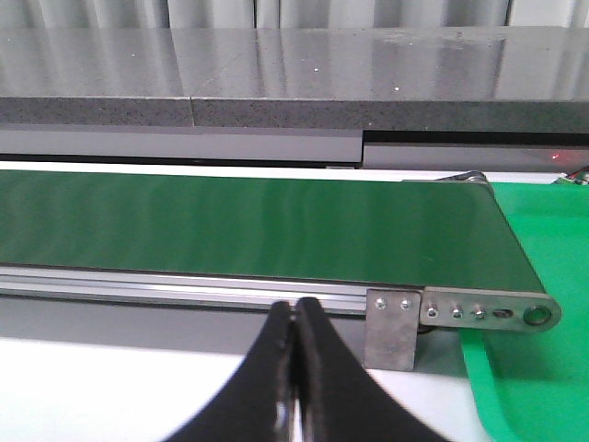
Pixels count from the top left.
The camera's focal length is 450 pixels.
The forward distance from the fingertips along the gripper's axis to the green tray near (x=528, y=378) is 148 mm.
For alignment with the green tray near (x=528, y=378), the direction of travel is right.
